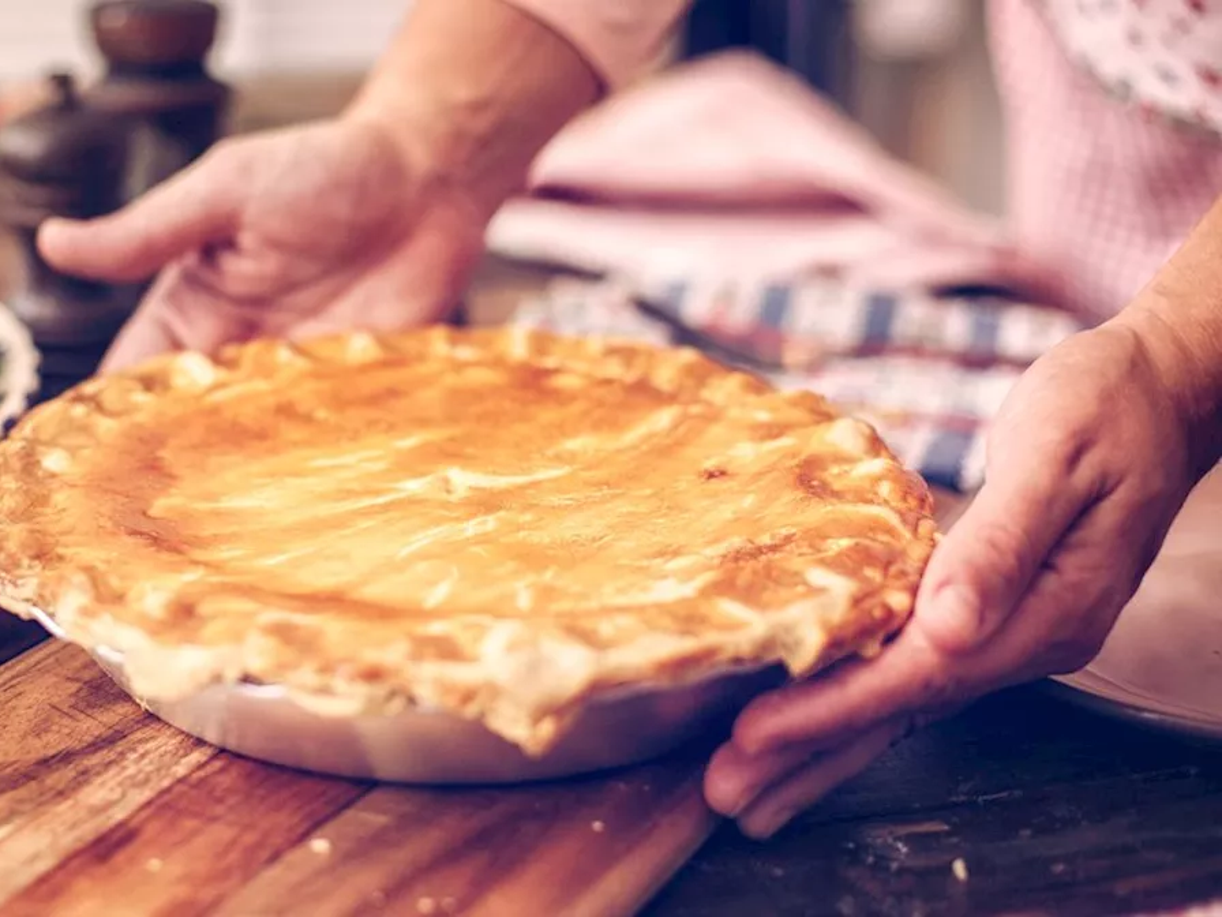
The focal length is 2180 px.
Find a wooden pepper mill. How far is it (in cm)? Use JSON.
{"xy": [72, 188], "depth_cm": 76.4}
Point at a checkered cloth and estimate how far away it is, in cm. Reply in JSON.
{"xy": [839, 348], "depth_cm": 83.0}
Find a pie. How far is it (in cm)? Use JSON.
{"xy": [446, 523], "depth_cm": 57.9}
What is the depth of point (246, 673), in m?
0.514
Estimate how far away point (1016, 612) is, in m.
0.540
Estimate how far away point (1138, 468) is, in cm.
54.3
